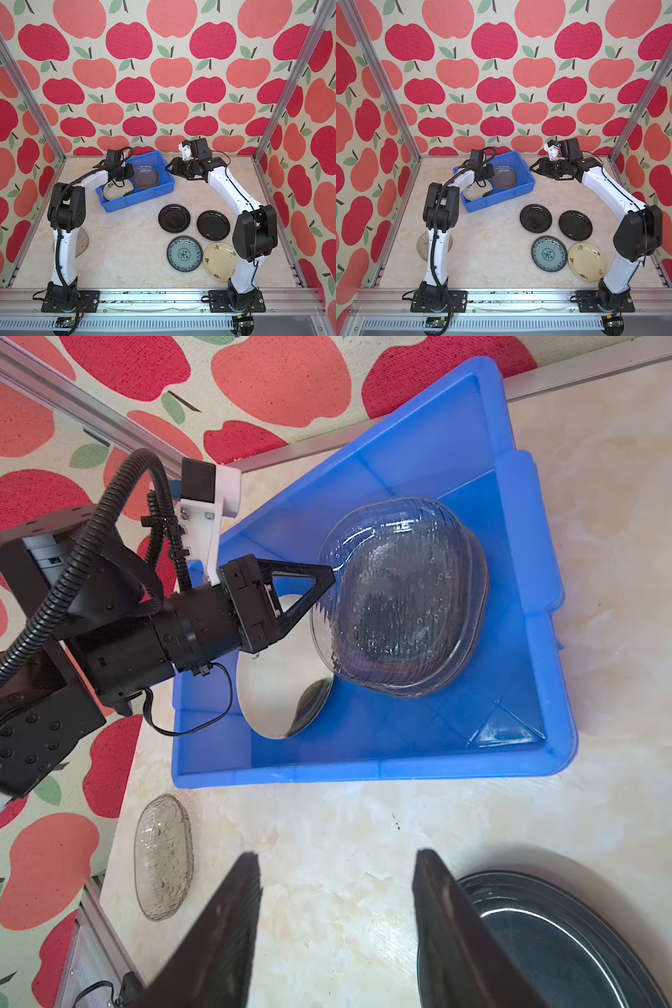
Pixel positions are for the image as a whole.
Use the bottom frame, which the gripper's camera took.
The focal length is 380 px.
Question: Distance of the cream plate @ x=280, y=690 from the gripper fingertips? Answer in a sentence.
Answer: Distance from the claw tips to the cream plate @ x=280, y=690 is estimated at 34.1 centimetres.

